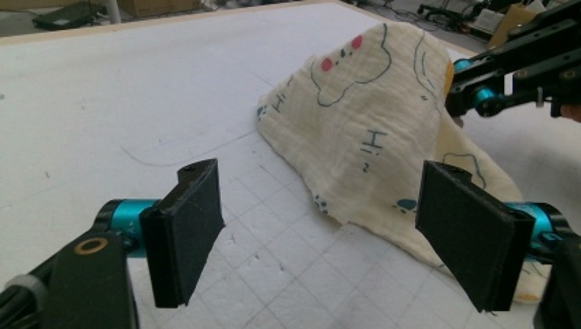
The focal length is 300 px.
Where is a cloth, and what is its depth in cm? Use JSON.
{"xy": [355, 121], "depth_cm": 16.5}
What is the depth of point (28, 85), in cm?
23.3
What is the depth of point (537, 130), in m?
0.31
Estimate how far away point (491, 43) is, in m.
2.51
